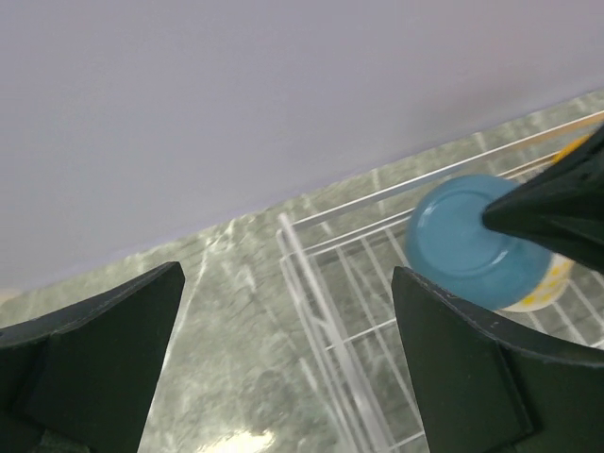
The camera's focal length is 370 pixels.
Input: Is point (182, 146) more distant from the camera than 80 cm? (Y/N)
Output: N
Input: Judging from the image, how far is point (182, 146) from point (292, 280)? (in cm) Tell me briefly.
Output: Just about 16.6 cm.
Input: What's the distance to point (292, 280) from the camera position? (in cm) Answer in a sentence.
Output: It's roughly 37.7 cm from the lens.
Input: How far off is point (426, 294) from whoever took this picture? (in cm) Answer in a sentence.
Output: It's about 11.2 cm away.
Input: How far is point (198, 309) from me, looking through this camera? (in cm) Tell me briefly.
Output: Somewhere near 36.6 cm.
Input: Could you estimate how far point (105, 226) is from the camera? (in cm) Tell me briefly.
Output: 35.1 cm or so.
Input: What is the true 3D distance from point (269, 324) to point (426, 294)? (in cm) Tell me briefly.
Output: Straight line: 26.8 cm.
